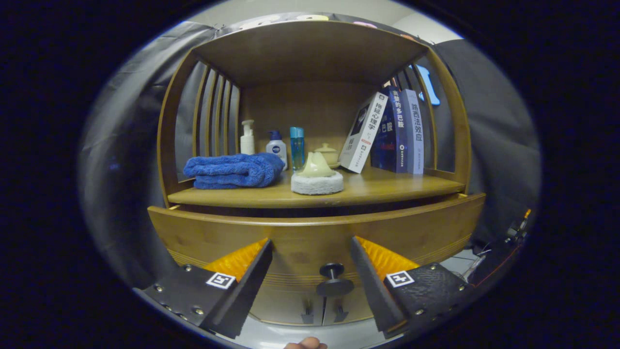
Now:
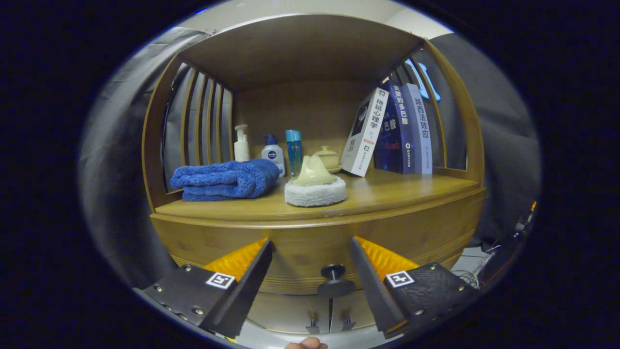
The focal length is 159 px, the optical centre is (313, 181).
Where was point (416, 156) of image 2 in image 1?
[409, 157]
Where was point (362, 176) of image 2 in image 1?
[358, 173]
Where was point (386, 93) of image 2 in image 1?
[385, 97]
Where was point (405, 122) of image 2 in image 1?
[400, 125]
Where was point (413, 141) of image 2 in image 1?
[407, 143]
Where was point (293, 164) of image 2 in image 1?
[295, 159]
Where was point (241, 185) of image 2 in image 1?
[252, 175]
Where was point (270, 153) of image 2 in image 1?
[274, 148]
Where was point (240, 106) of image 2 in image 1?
[247, 102]
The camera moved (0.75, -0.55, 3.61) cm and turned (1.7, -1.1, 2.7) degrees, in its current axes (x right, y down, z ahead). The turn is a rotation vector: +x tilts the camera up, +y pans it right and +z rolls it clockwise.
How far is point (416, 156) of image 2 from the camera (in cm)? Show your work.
Match in image 1: (409, 157)
Lens distortion: too large to triangulate
Estimated depth ≈ 30.5 cm
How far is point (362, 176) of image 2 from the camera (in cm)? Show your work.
Match in image 1: (358, 173)
Lens distortion: small
Without the rotation = (358, 173) rotated by (-1.7, 1.1, -2.7) degrees = (361, 175)
Shift in x = 361 − 362 = -1 px, too small to triangulate
Estimated depth ≈ 33.4 cm
